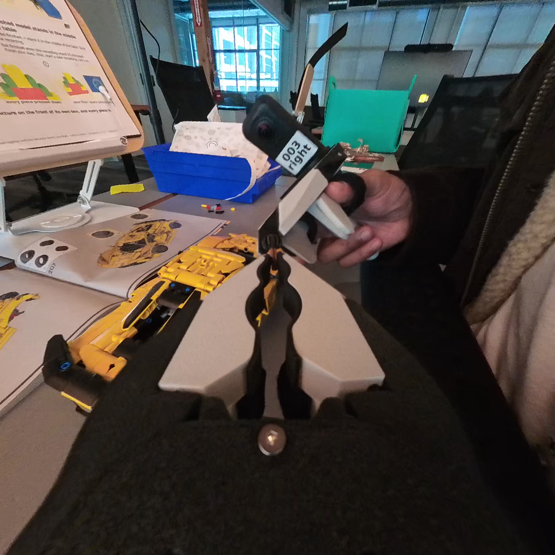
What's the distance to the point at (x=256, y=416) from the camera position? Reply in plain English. It's roughly 181 millimeters from the lens.
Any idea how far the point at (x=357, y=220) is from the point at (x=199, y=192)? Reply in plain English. Around 459 millimeters, point to point.
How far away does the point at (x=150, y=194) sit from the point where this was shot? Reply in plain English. Estimated at 595 millimeters.
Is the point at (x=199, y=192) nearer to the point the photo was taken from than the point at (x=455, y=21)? yes
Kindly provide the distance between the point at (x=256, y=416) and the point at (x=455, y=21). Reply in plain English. Around 8012 millimeters, point to point.
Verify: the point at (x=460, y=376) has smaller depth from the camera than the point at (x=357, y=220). yes
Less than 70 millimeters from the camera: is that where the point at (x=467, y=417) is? no
